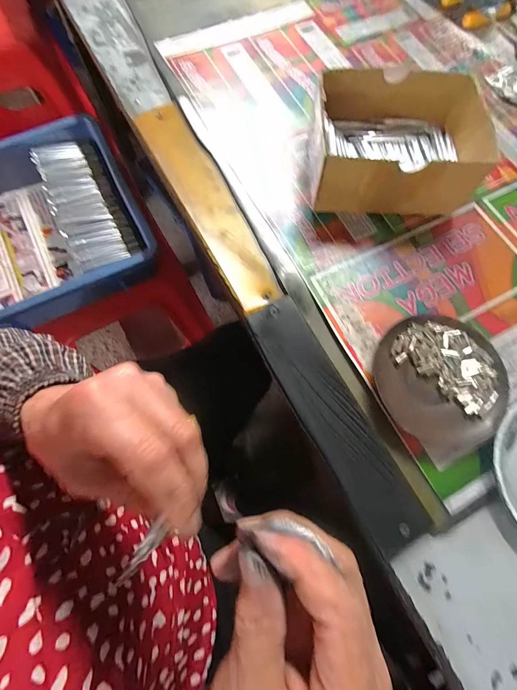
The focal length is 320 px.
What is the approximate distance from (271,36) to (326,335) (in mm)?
438

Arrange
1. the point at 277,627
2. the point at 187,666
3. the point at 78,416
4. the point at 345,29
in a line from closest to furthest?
the point at 277,627 < the point at 78,416 < the point at 187,666 < the point at 345,29

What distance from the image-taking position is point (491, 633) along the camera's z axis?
0.778ft

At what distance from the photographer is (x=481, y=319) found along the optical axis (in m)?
0.313

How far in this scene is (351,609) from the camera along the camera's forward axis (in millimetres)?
115

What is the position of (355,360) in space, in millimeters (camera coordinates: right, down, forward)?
(90, 14, 293)

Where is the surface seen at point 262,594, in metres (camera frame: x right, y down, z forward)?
(0.001, 0.098, 0.125)

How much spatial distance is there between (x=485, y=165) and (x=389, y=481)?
0.947ft

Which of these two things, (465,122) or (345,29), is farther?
(345,29)

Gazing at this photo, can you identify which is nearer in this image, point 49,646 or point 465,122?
point 49,646

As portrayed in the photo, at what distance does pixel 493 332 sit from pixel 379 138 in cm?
24.9

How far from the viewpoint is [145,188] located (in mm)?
1119

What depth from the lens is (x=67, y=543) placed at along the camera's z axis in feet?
0.730

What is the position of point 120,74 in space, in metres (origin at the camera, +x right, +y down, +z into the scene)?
(-0.177, -0.348, 0.405)

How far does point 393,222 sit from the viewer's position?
13.62 inches

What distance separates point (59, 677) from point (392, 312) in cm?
35.2

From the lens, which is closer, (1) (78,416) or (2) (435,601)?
(1) (78,416)

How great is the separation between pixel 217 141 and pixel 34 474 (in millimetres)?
384

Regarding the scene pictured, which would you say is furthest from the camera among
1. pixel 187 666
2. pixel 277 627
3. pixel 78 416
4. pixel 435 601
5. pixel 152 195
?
pixel 152 195

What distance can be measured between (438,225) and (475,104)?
0.114m

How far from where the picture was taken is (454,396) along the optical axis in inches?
10.97

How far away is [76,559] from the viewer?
22.0 centimetres

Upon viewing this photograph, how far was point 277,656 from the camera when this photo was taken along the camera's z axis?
121mm
